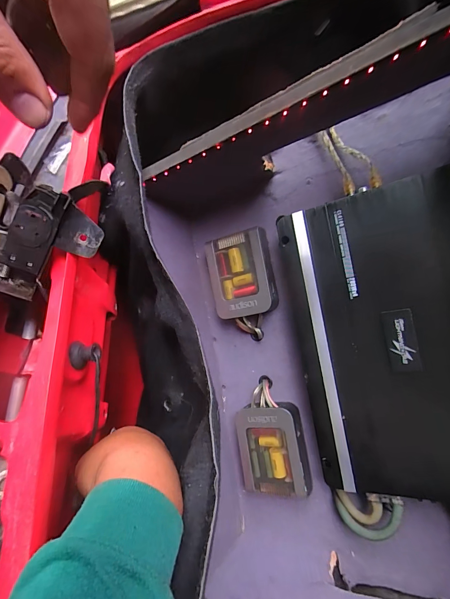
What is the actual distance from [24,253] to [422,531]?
21.29 inches

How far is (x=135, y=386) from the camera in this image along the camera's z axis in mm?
635

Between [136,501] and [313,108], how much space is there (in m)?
0.381

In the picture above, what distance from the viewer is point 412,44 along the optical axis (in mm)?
277

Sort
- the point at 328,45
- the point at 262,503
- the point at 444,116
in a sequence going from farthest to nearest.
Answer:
1. the point at 262,503
2. the point at 328,45
3. the point at 444,116

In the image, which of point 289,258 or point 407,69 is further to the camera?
point 289,258

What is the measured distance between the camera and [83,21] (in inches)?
5.42

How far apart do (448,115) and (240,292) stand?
333 mm

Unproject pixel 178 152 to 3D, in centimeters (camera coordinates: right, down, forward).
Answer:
(-5.7, -18.1, 39.1)

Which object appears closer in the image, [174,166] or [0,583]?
[0,583]

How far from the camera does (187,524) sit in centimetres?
23.4

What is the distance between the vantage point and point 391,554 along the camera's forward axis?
414 millimetres

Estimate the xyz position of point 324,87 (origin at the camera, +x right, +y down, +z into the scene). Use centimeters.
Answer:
(9.6, -20.7, 31.1)

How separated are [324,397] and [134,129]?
40.5 centimetres

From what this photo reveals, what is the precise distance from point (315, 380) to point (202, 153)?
323mm

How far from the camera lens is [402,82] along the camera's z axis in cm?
31.9

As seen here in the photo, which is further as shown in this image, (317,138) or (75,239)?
(317,138)

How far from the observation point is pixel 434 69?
0.308m

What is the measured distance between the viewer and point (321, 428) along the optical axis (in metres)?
0.421

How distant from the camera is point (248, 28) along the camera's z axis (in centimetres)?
41.2

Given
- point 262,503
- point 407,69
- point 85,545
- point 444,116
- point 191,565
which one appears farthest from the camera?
point 262,503

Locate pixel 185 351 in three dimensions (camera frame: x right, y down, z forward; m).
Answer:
(-0.035, 0.046, 0.283)

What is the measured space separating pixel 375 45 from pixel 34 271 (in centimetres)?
35.6
